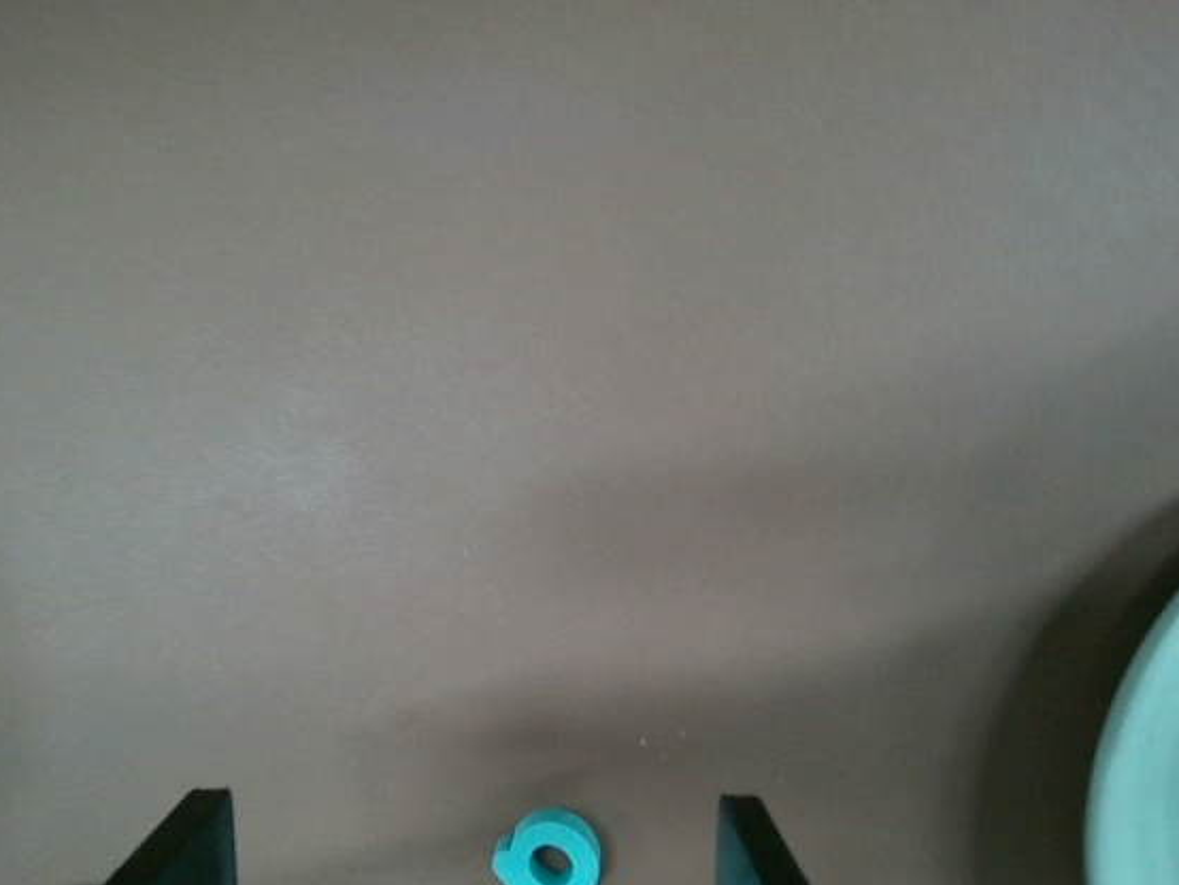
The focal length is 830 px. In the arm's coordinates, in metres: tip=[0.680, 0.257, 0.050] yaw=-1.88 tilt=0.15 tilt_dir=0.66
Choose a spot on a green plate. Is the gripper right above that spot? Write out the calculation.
Green plate: pixel (1160, 820)
Where the gripper would land: (519, 735)
Gap right in the image ≈ 0.152 m
Gap up in the image ≈ -0.015 m
Image right, in the arm's axes = (cos(yaw), sin(yaw)) = (cos(-1.88), sin(-1.88)) = (-0.304, -0.953)
Image up, in the arm's axes = (-sin(yaw), cos(yaw)) = (0.953, -0.304)
Move = gap right · image right + gap up · image up = 0.152 · (-0.304, -0.953) + (-0.015) · (0.953, -0.304) = (-0.061, -0.140) m
Target = tip + move = (0.680, 0.257) + (-0.061, -0.140) = (0.619, 0.117) m
Distance to move = √((-0.061)² + (-0.140)²) = 0.153 m
Lined up (within 0.02 m)? 0.153 ≥ 0.02, so no
